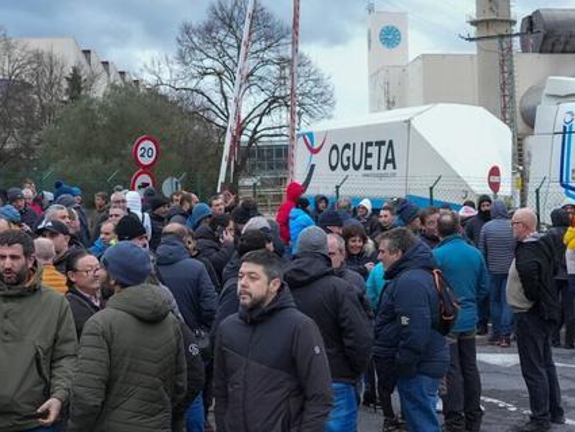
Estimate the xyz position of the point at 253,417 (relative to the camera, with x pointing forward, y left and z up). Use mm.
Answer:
(4565, 137, -877)

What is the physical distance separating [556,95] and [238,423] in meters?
17.4

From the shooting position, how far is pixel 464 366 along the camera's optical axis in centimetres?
824

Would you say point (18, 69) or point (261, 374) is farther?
point (18, 69)

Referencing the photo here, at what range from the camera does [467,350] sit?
8.16 m

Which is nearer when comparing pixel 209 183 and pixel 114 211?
pixel 114 211

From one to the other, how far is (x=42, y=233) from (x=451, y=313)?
10.4 feet

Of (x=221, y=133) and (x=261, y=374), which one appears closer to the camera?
(x=261, y=374)

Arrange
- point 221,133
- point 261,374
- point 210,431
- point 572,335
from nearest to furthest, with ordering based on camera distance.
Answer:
1. point 261,374
2. point 210,431
3. point 572,335
4. point 221,133

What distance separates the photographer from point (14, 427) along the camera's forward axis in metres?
4.97

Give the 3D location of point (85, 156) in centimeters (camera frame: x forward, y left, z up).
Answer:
(3807, 714, 217)

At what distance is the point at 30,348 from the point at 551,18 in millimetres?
59632

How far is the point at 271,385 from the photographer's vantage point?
459cm

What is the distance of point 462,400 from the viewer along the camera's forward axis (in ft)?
27.2

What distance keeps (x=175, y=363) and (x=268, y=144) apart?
46.1m

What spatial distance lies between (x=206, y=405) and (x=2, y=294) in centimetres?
361

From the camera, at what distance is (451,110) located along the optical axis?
24.1 meters

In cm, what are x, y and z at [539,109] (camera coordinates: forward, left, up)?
(2116, -532, 226)

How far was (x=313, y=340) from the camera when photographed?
464 centimetres

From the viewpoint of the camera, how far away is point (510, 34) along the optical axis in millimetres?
45882

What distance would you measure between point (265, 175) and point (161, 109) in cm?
2230

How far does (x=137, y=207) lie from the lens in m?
14.6

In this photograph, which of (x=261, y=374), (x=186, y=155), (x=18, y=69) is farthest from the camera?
(x=18, y=69)
